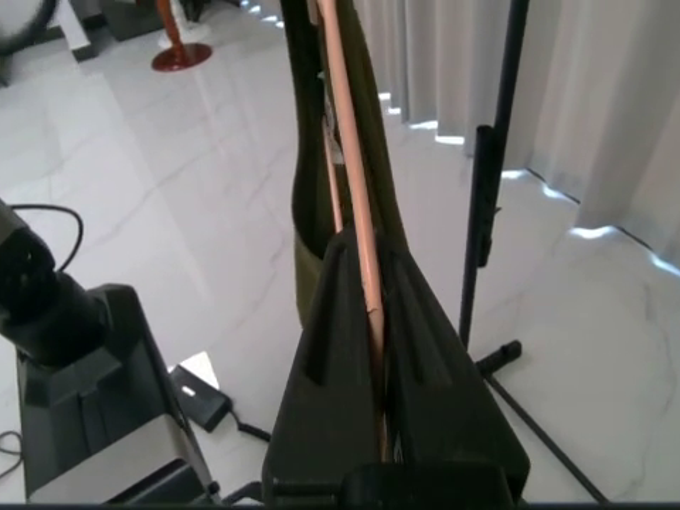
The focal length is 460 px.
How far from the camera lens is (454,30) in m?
1.653

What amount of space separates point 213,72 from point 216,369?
205.7 centimetres

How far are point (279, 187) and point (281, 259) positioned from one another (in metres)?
0.412

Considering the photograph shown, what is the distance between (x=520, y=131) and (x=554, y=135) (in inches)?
4.71

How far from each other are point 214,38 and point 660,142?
2807mm

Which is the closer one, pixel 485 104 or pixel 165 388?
pixel 165 388

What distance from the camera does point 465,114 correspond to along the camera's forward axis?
6.006ft

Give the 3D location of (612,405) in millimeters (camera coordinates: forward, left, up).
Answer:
(1113, -659, -365)

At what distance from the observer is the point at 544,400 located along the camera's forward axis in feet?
3.747

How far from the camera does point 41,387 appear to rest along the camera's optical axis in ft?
1.559

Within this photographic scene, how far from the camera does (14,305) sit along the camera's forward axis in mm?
419

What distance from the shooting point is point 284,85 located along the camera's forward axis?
2456mm

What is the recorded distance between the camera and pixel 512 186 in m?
1.699

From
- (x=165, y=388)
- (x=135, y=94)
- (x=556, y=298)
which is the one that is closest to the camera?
(x=165, y=388)

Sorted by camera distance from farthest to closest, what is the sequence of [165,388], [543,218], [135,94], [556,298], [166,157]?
[135,94] → [166,157] → [543,218] → [556,298] → [165,388]

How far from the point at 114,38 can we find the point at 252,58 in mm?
1489

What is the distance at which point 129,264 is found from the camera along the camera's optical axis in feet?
5.440

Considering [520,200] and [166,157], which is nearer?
[520,200]

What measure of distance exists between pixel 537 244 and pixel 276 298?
0.860 meters

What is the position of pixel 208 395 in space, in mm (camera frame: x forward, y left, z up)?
(1186, 344, -369)

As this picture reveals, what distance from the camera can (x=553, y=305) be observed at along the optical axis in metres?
1.330

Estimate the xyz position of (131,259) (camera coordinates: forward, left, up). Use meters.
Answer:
(1.677, 0.779, -0.018)

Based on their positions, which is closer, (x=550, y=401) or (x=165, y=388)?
(x=165, y=388)
